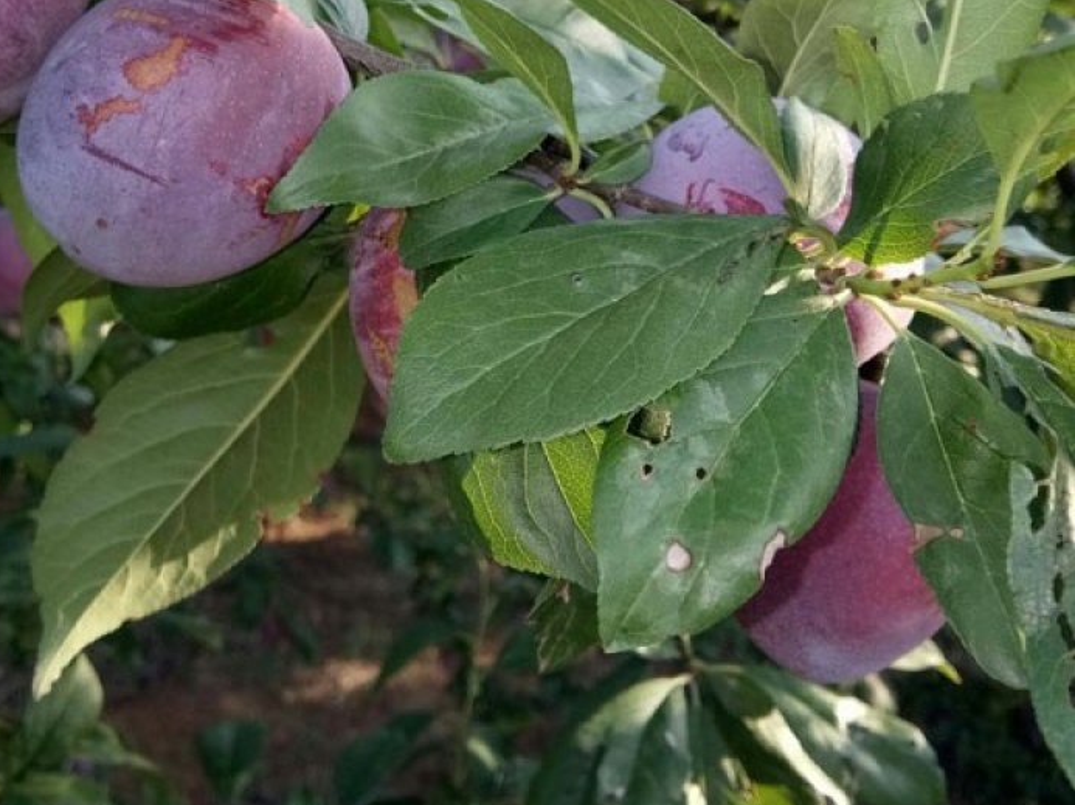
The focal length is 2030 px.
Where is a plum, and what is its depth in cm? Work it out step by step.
Position in the image: (174, 132)
Opposite edges: (58, 241), (297, 16)
Span in the image = √((297 - 58)² + (241 - 16)²) = 328 px
True span ≈ 5.5 cm
Distance from the camera = focal length · true span / span in the image = 2030 · 5.5 / 328 = 34.0 cm
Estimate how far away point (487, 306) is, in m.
0.301
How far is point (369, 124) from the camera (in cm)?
31.8
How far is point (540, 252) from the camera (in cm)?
30.6
